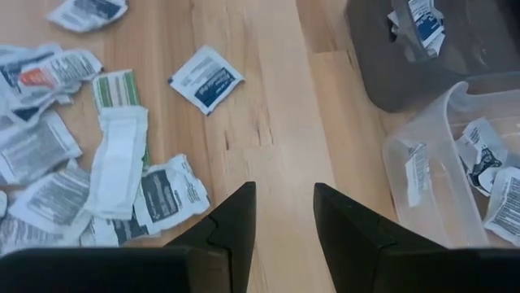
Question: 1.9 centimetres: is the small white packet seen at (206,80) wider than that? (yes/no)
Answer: Yes.

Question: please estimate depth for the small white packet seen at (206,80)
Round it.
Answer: 22 centimetres.

